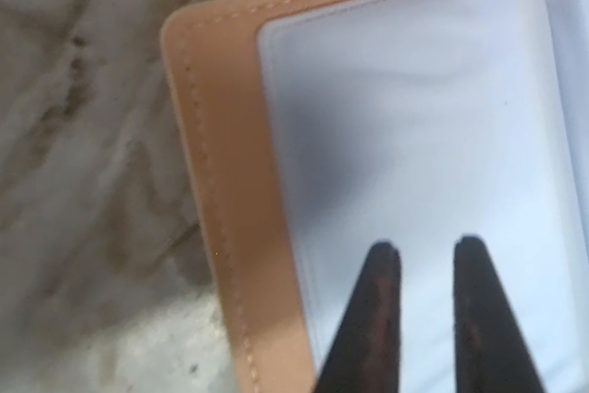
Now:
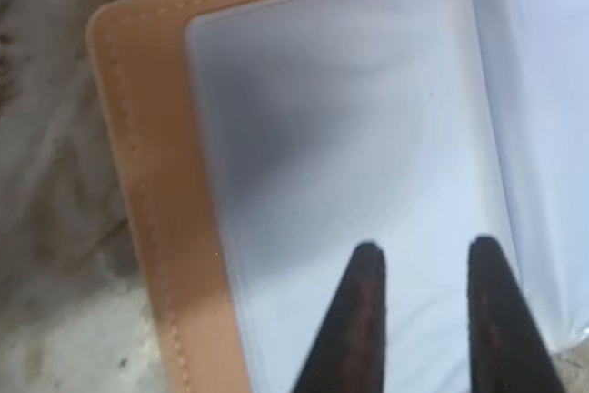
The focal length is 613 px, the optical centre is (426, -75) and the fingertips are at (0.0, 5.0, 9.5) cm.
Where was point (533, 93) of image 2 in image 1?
out of view
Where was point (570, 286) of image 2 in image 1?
out of view
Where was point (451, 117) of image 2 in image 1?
[524, 128]
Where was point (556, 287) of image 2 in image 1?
out of view
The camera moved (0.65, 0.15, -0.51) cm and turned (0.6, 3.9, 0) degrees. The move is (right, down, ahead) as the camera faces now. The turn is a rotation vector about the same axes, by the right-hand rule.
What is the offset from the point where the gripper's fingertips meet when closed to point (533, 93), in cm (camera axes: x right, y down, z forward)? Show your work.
Match in image 1: out of view, so can't triangulate
Estimated depth ≈ 14.2 cm
Right of the camera ≈ 2.5 cm
Down from the camera ≈ 3.6 cm
Offset = (right, down, depth) − fingertips = (2.5, 3.6, 14.2) − (0.0, 5.0, 9.5) = (2.5, -1.4, 4.7) cm
Would closing now pinch that exact spot? no
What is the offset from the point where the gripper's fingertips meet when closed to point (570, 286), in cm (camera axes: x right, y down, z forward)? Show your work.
Match in image 1: out of view, so can't triangulate
Estimated depth ≈ 14.5 cm
Right of the camera ≈ 3.4 cm
Down from the camera ≈ 8.0 cm
Offset = (right, down, depth) − fingertips = (3.4, 8.0, 14.5) − (0.0, 5.0, 9.5) = (3.4, 3.0, 5.0) cm
Would closing now pinch that exact spot? no
